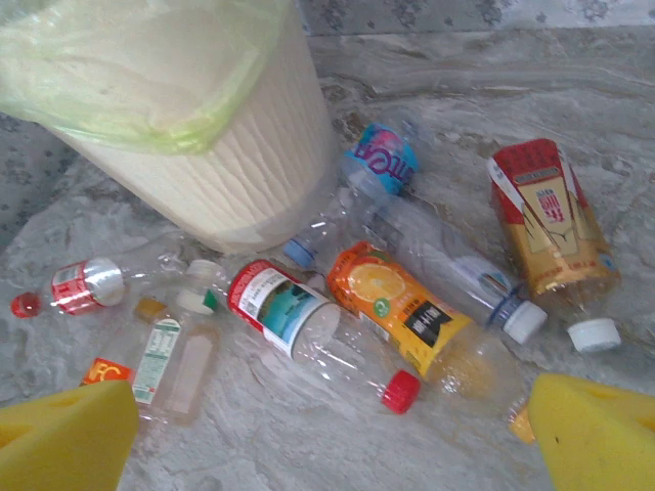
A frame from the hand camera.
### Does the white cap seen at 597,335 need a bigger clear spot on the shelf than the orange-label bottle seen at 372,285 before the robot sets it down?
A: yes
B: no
B

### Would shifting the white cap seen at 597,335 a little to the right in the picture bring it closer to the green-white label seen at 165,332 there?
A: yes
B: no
B

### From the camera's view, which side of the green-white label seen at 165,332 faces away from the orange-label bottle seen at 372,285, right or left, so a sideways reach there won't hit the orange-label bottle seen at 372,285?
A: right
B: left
B

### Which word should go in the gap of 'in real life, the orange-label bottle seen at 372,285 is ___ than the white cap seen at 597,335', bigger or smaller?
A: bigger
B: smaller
A

